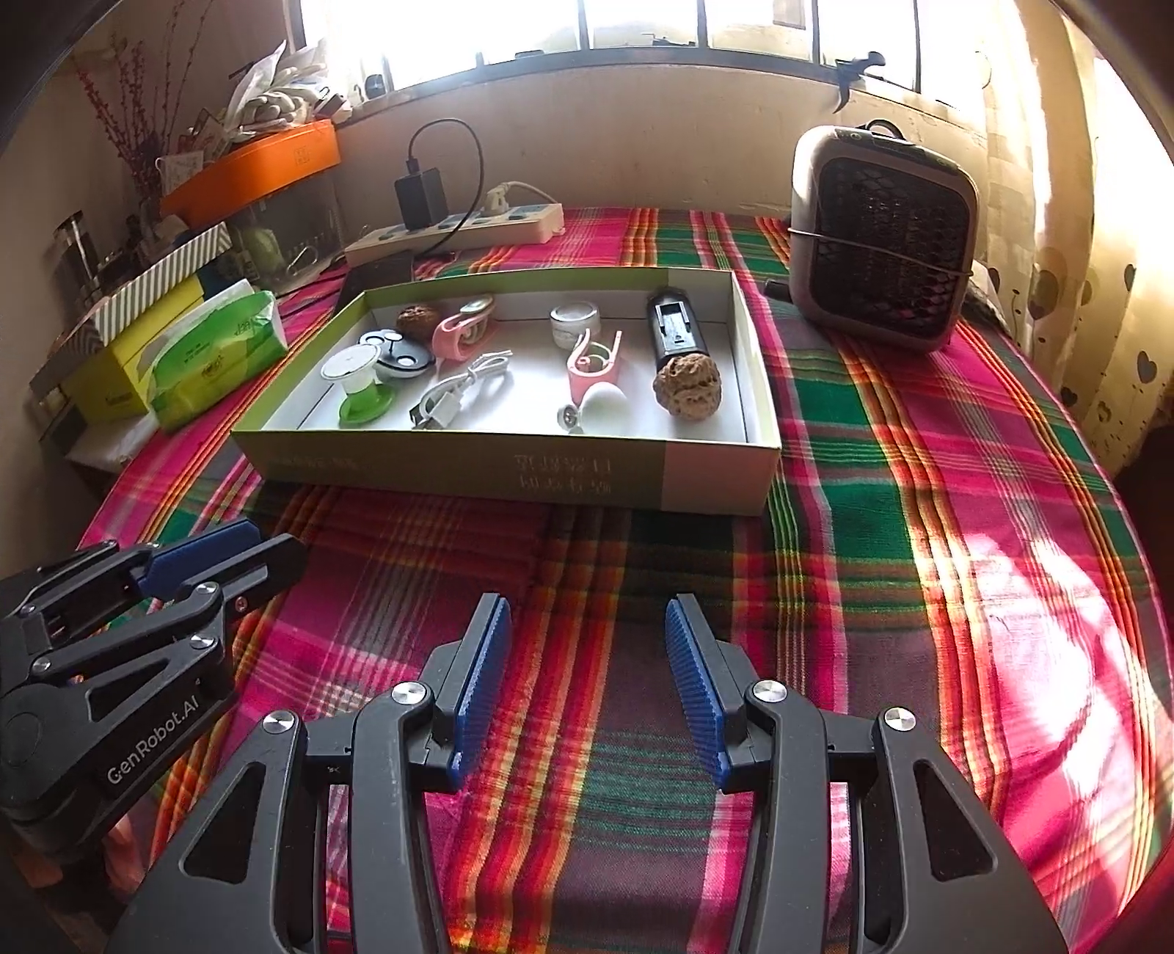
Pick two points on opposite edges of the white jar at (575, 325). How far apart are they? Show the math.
Actual size ≈ 2.6 cm
Opposite edges: (551, 329), (599, 322)
Size in pixels = √((599 - 551)² + (329 - 322)²) = 49 px
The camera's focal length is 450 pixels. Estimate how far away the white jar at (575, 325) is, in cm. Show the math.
Depth = focal length · actual size / size in pixels = 450 · 2.6 / 49 = 23.9 cm
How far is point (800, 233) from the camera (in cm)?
20.9
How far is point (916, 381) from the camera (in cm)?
20.7
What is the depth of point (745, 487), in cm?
14.7
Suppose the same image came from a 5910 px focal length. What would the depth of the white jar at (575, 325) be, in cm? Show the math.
Depth = focal length · actual size / size in pixels = 5910 · 2.6 / 49 = 313.6 cm
